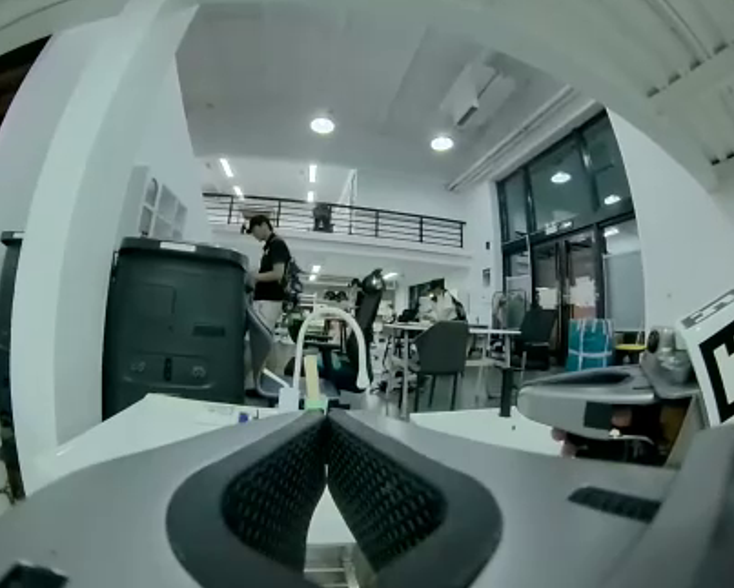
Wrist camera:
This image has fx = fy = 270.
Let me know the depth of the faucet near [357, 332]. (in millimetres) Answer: 666 millimetres or so.
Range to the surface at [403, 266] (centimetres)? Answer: 715.2 centimetres or so.
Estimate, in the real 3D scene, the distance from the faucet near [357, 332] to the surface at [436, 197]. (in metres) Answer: My estimate is 7.589 metres.
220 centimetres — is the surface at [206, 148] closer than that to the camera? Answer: no
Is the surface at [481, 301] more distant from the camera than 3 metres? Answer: yes
